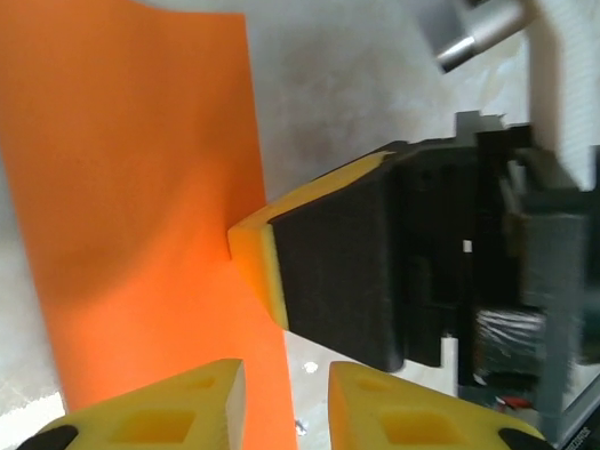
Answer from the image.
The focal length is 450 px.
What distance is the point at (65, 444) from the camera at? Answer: 60 millimetres
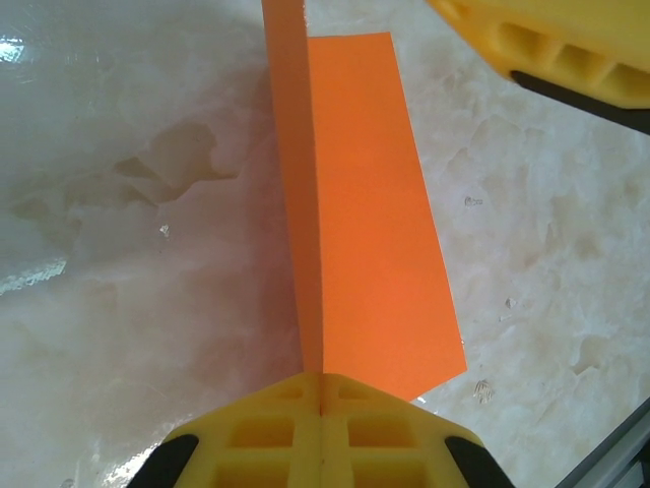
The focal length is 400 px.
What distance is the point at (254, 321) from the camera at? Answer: 177 millimetres
